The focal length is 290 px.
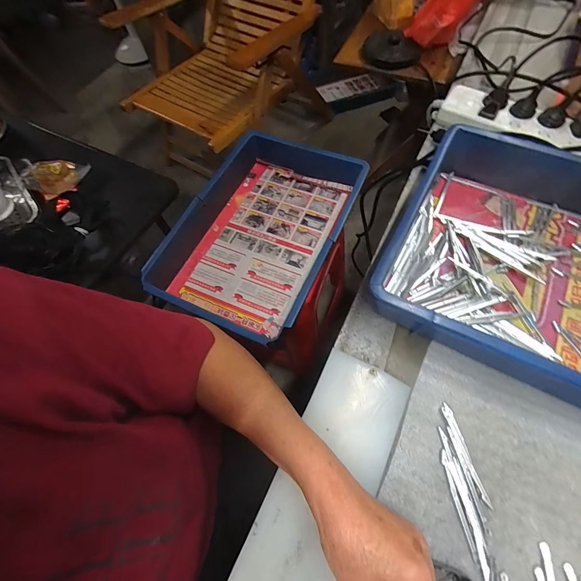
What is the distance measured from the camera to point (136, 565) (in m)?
0.205

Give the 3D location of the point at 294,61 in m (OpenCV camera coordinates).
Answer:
(0.014, -0.796, 1.010)

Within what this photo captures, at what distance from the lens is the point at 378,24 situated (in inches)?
30.27

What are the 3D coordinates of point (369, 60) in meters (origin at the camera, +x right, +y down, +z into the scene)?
(0.187, -0.546, 0.692)

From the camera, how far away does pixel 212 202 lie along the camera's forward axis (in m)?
0.605

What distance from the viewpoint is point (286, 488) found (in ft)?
0.922

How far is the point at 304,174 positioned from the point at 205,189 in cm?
23.7

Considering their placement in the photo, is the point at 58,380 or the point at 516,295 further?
the point at 516,295

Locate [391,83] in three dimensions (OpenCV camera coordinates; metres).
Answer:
(0.459, -0.942, 1.327)

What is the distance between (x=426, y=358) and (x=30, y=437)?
1.119 ft

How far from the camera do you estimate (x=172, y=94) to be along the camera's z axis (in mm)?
1044

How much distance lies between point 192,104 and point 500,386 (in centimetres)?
121.4

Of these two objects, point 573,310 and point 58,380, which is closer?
point 58,380

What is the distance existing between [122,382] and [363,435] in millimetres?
232

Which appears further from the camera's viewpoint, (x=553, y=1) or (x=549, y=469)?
(x=553, y=1)

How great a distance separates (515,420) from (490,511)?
88 millimetres

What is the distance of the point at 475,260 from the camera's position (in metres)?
0.366

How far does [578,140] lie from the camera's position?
16.27 inches

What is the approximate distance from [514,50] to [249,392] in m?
0.781

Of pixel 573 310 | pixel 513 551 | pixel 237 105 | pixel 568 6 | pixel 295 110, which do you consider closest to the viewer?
pixel 513 551

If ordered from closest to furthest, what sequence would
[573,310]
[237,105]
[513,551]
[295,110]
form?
1. [513,551]
2. [573,310]
3. [237,105]
4. [295,110]

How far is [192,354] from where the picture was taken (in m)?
0.267

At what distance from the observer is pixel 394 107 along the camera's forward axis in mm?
1377
